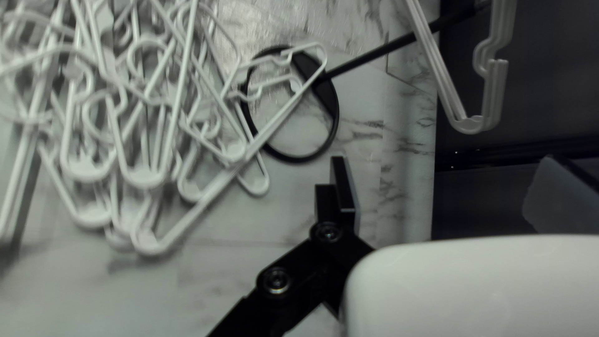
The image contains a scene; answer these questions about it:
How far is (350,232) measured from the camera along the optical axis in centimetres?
10.2

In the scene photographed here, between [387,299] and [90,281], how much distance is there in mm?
278

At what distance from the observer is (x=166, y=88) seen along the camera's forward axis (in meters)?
0.315

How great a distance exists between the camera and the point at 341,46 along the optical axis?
0.498 m

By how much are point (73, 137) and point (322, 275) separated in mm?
255

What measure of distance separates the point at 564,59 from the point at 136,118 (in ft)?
2.405

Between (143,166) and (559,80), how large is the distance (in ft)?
2.378

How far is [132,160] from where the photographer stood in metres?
0.289

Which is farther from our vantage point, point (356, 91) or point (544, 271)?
point (356, 91)

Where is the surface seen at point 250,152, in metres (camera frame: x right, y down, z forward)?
(-0.055, -0.021, 0.366)

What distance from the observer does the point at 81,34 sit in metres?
0.275

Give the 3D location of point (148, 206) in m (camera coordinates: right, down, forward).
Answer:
(-0.135, 0.030, 0.293)

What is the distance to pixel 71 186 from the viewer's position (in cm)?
26.1

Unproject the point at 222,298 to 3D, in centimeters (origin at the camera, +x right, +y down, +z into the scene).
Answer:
(-7.8, 12.6, 32.9)

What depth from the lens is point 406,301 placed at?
0.214ft

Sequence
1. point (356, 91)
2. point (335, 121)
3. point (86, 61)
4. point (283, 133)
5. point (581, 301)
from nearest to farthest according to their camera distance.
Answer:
point (581, 301), point (86, 61), point (283, 133), point (335, 121), point (356, 91)

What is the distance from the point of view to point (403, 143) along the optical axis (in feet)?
1.822

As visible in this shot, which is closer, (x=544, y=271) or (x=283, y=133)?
(x=544, y=271)

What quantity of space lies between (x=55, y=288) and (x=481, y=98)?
0.793 metres

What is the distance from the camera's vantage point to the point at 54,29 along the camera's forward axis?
10.47 inches

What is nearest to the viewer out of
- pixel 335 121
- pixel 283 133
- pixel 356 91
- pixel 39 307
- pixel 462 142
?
pixel 39 307

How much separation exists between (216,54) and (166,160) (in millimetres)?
138

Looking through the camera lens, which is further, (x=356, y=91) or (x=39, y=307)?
(x=356, y=91)
